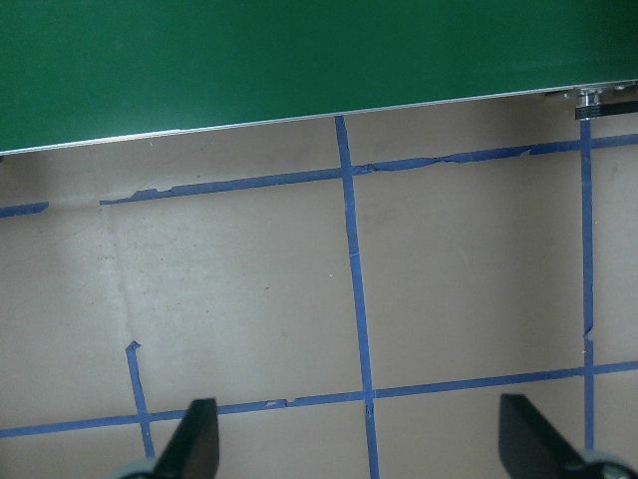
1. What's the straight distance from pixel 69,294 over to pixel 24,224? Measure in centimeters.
Somewhere around 8.4 centimeters.
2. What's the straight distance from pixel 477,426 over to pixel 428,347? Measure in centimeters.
Somewhere around 10.8 centimeters.
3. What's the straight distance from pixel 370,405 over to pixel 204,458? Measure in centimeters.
Somewhere around 40.1 centimeters.
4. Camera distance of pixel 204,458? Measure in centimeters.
It's 13.0 centimeters away.
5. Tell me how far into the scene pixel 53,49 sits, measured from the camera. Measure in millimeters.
It's roughly 366 millimeters from the lens.
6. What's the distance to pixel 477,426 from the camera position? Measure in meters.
Maybe 0.507 meters.
